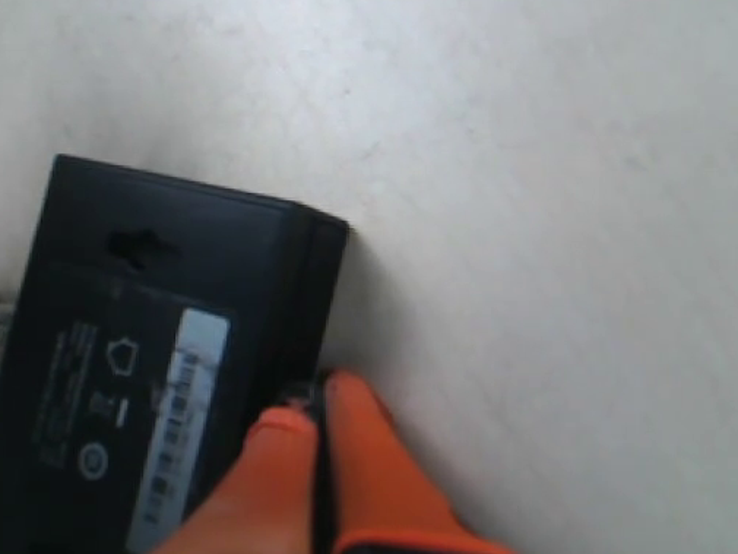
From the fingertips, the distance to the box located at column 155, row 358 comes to 3.1 centimetres.
